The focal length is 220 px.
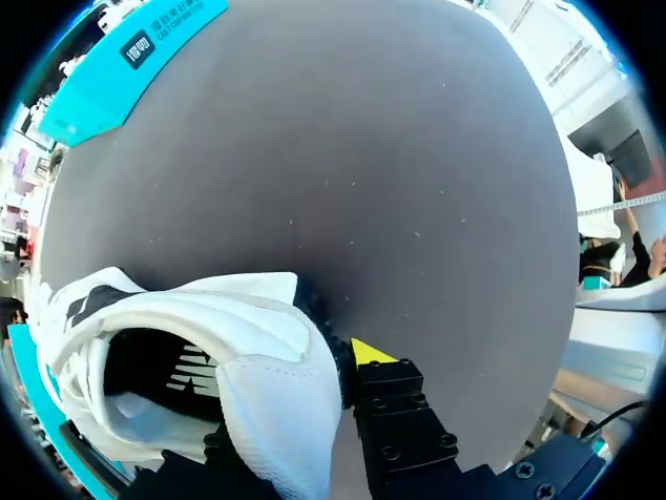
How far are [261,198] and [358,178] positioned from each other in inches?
2.85

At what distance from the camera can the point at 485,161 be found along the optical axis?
16.2 centimetres

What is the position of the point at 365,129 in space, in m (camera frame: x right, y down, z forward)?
(0.026, -0.098, 0.161)

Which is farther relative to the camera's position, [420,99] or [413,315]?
[420,99]

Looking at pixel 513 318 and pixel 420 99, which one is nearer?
pixel 513 318

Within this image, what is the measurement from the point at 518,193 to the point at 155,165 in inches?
14.19

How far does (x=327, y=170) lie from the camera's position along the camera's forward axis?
0.513 ft

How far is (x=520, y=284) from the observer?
149 millimetres

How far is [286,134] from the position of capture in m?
0.160

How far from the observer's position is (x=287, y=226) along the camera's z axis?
15.1cm

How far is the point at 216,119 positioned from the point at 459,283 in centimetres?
25.4

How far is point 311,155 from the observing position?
0.517 feet

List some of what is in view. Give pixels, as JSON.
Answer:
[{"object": "shoe", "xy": [282, 401]}]

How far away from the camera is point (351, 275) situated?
5.83 inches

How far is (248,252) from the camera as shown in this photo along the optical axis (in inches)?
5.84

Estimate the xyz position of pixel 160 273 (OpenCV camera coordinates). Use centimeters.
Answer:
(-14.5, 1.9, 14.5)

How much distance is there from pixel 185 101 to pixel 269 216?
19.0 centimetres

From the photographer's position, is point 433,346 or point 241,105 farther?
point 241,105
